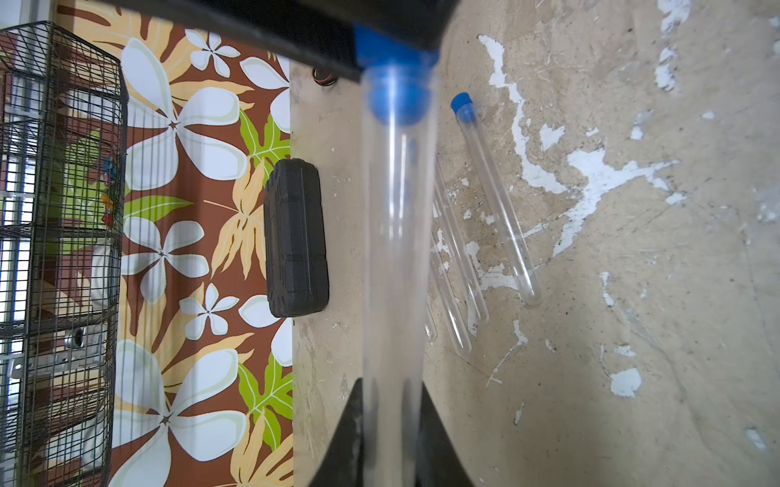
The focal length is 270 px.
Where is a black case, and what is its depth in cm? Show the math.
Location: (296, 264)
Edges: (292, 159), (299, 315)
Span in the image = sqrt((299 - 292)^2 + (315 - 159)^2) = 156 px
Actual span: about 24.0 cm
Depth = focal length * actual span / span in the image = 270 * 24.0 / 156 = 41.5 cm
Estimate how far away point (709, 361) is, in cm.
12.4
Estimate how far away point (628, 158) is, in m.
0.148
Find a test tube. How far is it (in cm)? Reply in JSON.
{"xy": [467, 115], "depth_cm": 22.2}
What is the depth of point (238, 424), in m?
0.543
